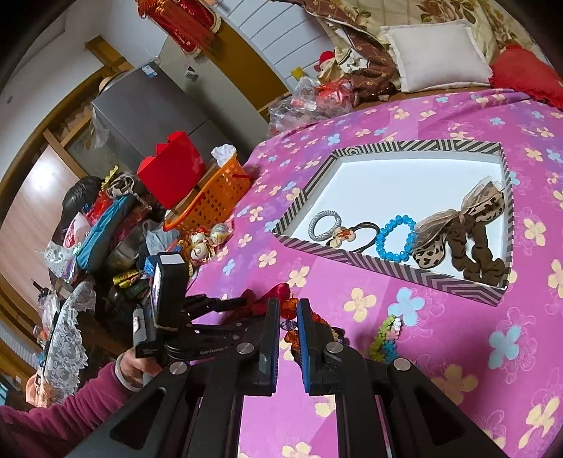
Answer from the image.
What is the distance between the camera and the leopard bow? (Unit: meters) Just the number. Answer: 0.167
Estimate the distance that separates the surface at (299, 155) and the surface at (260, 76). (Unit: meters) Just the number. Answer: 0.936
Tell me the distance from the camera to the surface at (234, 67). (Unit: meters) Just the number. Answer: 1.027
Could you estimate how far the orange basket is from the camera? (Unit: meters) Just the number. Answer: 0.607
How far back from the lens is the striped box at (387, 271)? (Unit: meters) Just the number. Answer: 0.211
